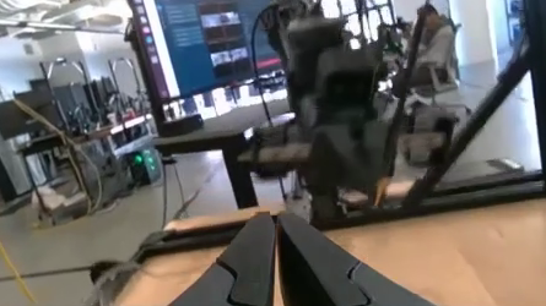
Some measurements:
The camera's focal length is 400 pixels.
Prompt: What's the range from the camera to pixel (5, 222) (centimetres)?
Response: That's 446.2 cm.

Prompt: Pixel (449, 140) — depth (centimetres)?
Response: Around 38.5 cm.

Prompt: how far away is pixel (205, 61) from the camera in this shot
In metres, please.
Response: Depth: 1.337 m.

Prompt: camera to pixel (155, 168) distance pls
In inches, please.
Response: Estimated at 186.0 in.

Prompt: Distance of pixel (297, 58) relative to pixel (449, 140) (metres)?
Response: About 0.164 m.

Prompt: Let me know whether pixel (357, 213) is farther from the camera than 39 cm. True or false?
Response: True

